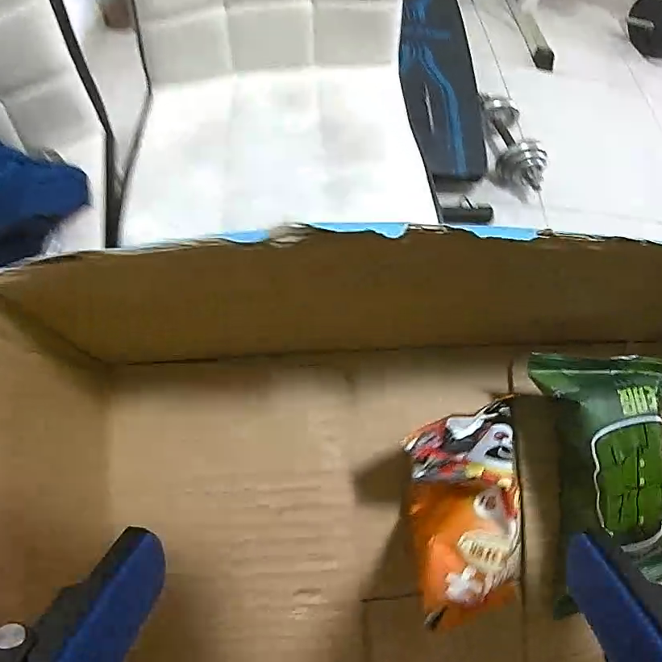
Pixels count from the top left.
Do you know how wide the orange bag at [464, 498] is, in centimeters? 4.7 cm
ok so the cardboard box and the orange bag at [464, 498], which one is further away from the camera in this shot the cardboard box
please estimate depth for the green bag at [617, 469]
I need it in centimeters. 19.5 cm
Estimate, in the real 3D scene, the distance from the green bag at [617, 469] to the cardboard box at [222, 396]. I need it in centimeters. 19.0 cm
